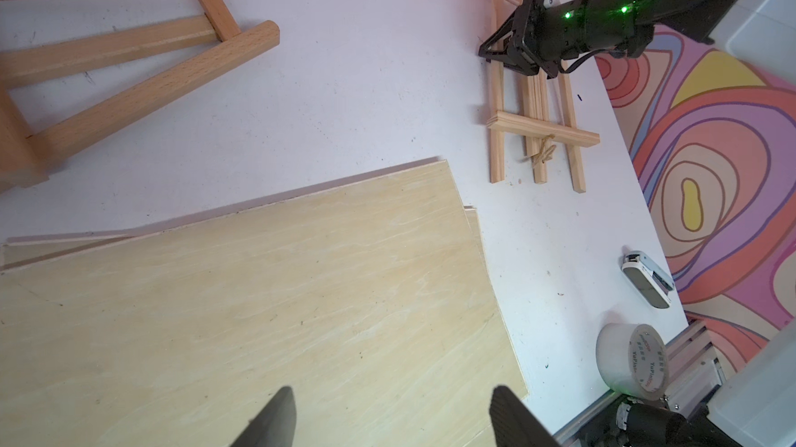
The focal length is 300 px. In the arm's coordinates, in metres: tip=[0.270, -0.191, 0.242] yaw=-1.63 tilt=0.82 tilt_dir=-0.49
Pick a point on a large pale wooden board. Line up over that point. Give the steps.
Large pale wooden board: pixel (128, 346)
Where the gripper would land: (299, 349)
Offset right in the picture ≈ -0.131 m
Offset up in the picture ≈ 0.006 m
Picture right, in the arm's axes = (cos(yaw), sin(yaw)) = (cos(-1.63), sin(-1.63)) = (-0.059, -0.998)
Picture up, in the arm's axes = (-sin(yaw), cos(yaw)) = (0.998, -0.059)
Move = offset right · picture right + offset up · picture up = -0.131 · (-0.059, -0.998) + 0.006 · (0.998, -0.059) = (0.014, 0.130) m
New position = tip + move = (0.270, -0.191) + (0.014, 0.130) = (0.284, -0.061) m
Length of the move = √(0.014² + 0.130²) = 0.131 m
Lined up before moving (within 0.02 m)? 0.131 ≥ 0.02, so no
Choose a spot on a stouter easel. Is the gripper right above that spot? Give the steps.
Stouter easel: pixel (36, 155)
Where the gripper would land: (299, 349)
Offset right in the picture ≈ -0.200 m
Offset up in the picture ≈ 0.135 m
Picture right, in the arm's axes = (cos(yaw), sin(yaw)) = (cos(-1.63), sin(-1.63)) = (-0.059, -0.998)
Picture up, in the arm's axes = (-sin(yaw), cos(yaw)) = (0.998, -0.059)
Move = offset right · picture right + offset up · picture up = -0.200 · (-0.059, -0.998) + 0.135 · (0.998, -0.059) = (0.147, 0.192) m
New position = tip + move = (0.270, -0.191) + (0.147, 0.192) = (0.417, 0.001) m
Length of the move = √(0.147² + 0.192²) = 0.242 m
Lined up (within 0.02 m)? 0.242 ≥ 0.02, so no
